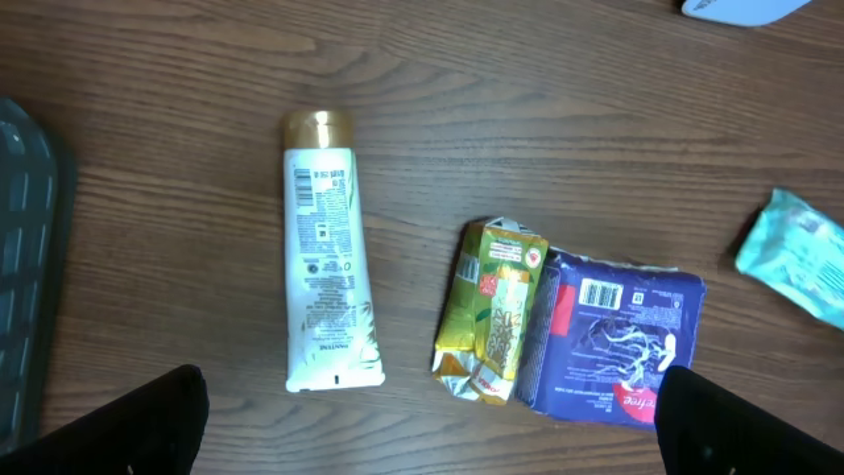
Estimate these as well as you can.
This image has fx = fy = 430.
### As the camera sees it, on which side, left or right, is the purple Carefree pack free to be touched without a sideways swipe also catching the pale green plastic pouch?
left

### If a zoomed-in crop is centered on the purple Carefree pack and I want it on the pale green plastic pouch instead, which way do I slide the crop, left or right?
right

